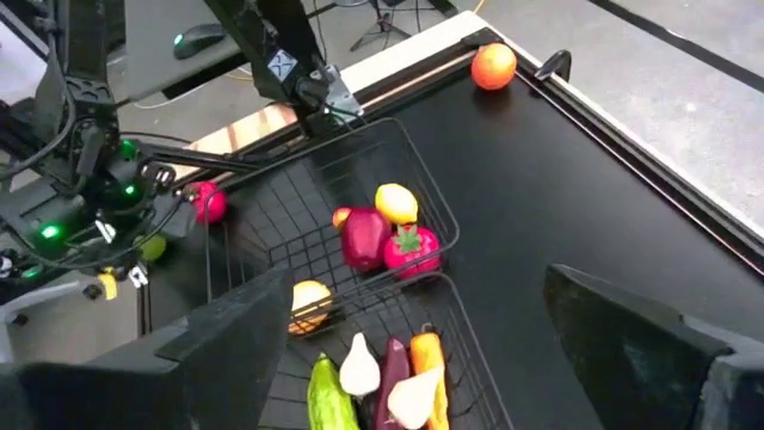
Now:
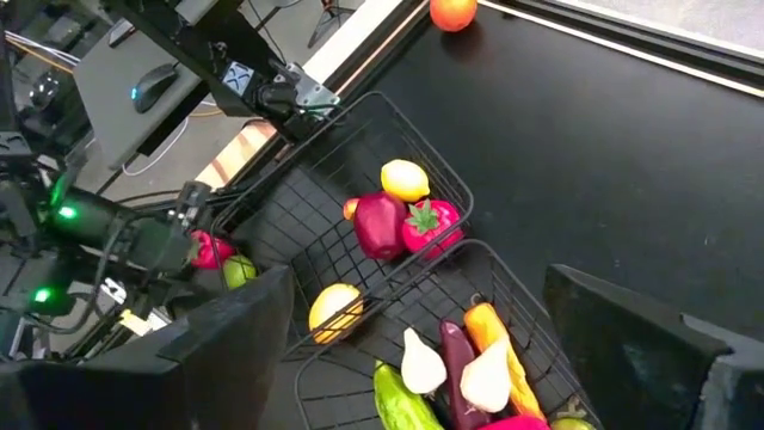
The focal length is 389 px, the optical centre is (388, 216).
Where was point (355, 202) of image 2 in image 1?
[346, 211]
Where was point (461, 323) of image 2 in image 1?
[407, 344]
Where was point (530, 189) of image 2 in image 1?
[505, 248]
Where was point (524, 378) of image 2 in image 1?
[445, 409]
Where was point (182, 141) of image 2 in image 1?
[200, 94]
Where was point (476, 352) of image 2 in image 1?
[412, 373]
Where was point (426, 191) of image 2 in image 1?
[413, 219]
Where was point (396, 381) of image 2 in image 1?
[333, 376]
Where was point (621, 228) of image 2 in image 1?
hidden
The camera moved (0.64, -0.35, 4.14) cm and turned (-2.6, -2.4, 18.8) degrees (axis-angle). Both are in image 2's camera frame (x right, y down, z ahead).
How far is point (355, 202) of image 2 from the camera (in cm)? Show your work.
Match in image 1: (346, 211)
Lens distortion: small
Corrected for the turn = (346, 211) rotated by (2.6, 2.4, -18.8) degrees = (360, 205)
Disparity in x = 360 − 355 = 5 px, too small to triangulate
Depth ≈ 53.8 cm
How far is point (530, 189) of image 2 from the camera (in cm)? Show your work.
Match in image 1: (505, 248)
Lens distortion: small
Corrected for the turn = (505, 248) rotated by (2.6, 2.4, -18.8) degrees = (524, 188)
Disparity in x = 524 − 530 = -6 px, too small to triangulate
Depth ≈ 47.4 cm
